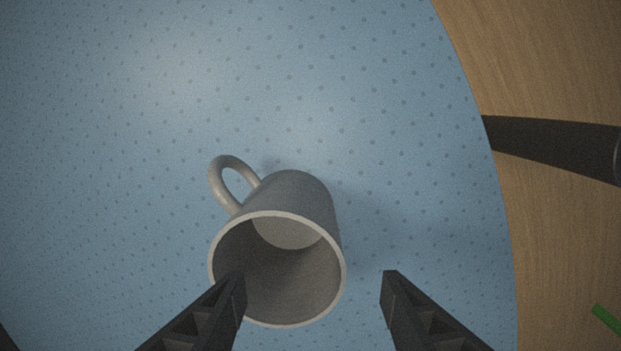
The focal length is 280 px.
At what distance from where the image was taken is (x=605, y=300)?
3.689 ft

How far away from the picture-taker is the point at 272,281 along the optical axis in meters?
0.210

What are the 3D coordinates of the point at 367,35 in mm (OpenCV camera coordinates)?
(51, -126, 230)

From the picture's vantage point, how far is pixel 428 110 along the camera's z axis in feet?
0.797

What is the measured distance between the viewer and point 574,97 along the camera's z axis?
86.5 cm

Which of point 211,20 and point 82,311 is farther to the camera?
point 82,311

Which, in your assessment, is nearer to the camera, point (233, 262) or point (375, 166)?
point (233, 262)

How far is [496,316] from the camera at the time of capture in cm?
29.5

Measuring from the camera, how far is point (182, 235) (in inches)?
10.76

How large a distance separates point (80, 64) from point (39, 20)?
0.135m

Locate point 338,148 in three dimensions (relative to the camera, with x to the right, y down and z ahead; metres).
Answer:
(0.025, -0.024, 0.252)

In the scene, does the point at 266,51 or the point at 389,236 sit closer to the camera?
the point at 266,51

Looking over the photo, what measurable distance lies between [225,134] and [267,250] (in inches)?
4.45

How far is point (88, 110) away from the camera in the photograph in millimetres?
246

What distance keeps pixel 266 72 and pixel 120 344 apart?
449mm

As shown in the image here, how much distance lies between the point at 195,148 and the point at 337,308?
0.224 m

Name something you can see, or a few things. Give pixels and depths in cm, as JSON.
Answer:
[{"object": "mug", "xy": [279, 246], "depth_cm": 26.9}]

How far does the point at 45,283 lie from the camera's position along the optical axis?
30.4cm
